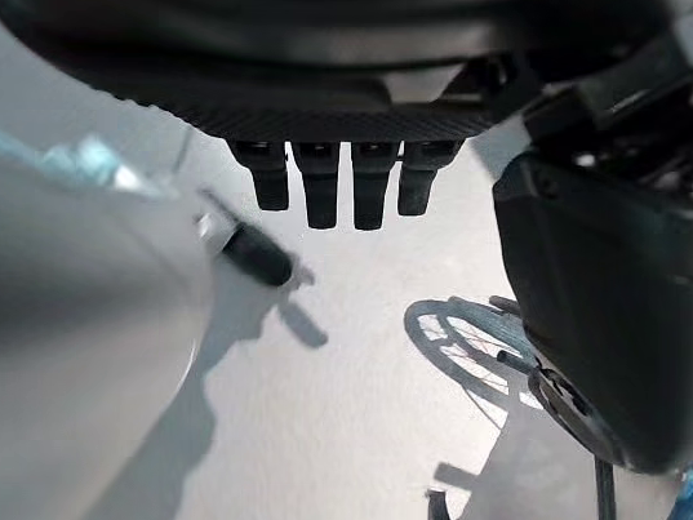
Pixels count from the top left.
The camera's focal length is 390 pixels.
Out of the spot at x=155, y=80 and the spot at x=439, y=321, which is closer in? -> The spot at x=155, y=80 is closest.
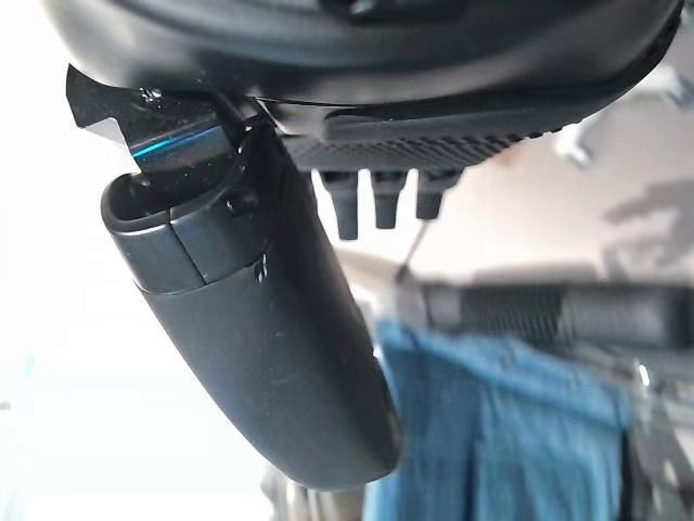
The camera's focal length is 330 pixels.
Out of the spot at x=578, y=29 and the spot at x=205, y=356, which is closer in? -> The spot at x=578, y=29 is closest.
